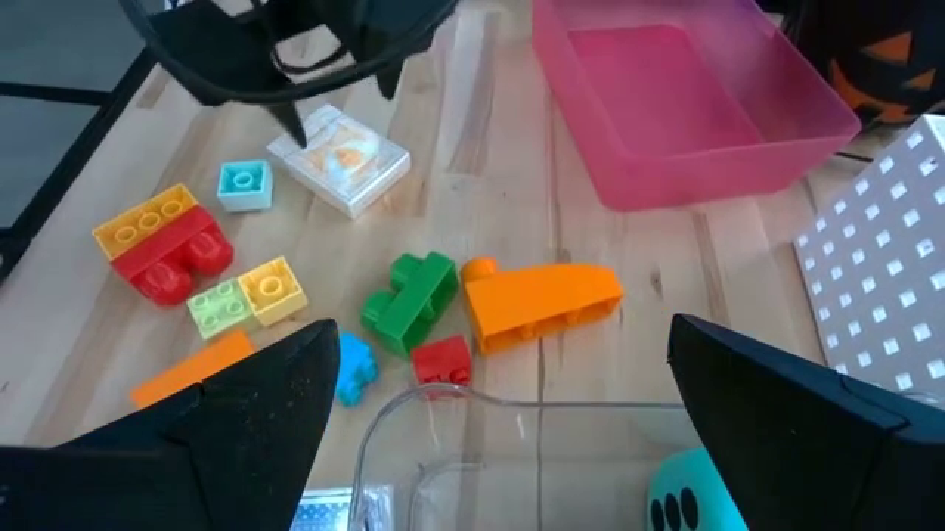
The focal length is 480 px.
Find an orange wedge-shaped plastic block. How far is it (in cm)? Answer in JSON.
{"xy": [529, 303], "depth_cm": 29.6}
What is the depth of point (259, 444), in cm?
7.3
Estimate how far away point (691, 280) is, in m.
0.344
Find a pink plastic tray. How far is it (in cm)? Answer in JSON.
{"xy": [706, 117], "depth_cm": 43.7}
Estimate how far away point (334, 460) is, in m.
0.272
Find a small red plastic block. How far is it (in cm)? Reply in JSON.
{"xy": [185, 250], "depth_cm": 31.4}
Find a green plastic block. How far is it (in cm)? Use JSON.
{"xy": [402, 311], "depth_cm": 28.9}
